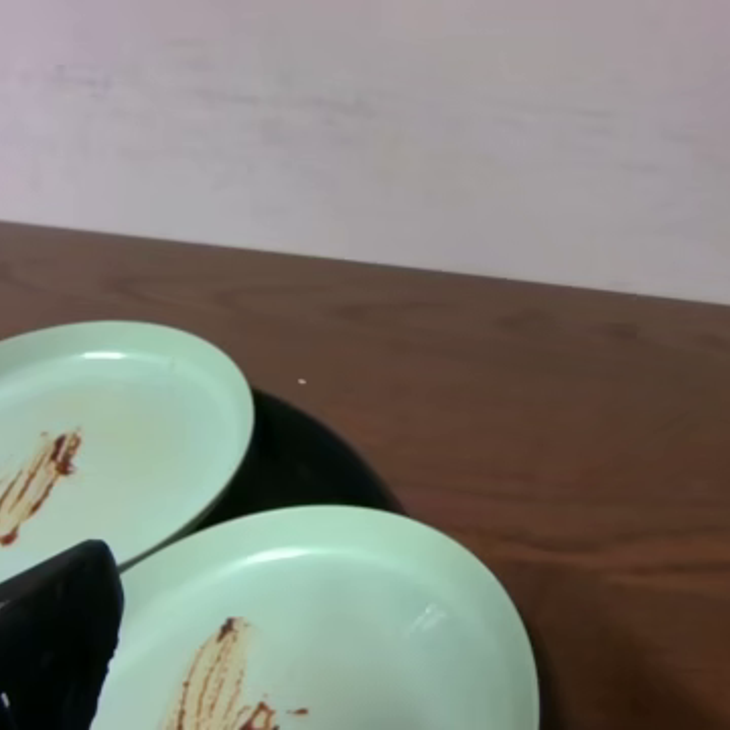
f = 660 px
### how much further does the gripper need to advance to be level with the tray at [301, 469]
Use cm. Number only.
22.8

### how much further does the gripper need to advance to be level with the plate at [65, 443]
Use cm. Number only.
21.8

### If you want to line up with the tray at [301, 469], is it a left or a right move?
left

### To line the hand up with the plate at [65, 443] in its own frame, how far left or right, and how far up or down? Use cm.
left: 19.3, down: 10.8

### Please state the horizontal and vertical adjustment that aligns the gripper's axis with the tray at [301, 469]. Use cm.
left: 7.5, down: 13.0

